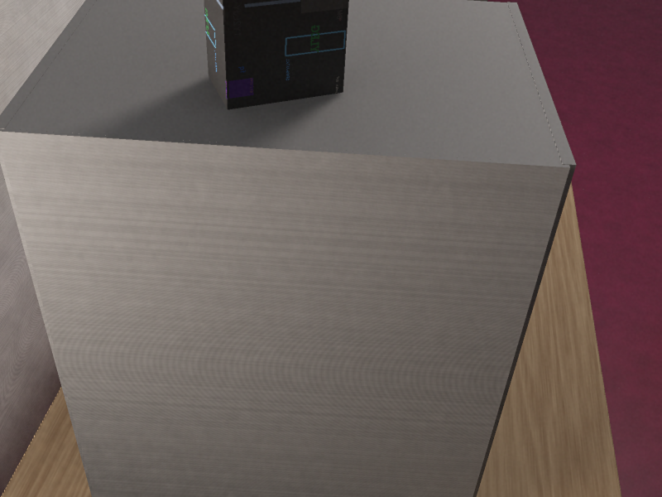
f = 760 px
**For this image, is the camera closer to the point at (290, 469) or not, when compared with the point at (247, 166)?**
No

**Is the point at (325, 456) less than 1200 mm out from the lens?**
Yes

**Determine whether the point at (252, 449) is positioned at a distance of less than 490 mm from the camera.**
No

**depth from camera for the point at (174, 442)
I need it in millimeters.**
826 mm

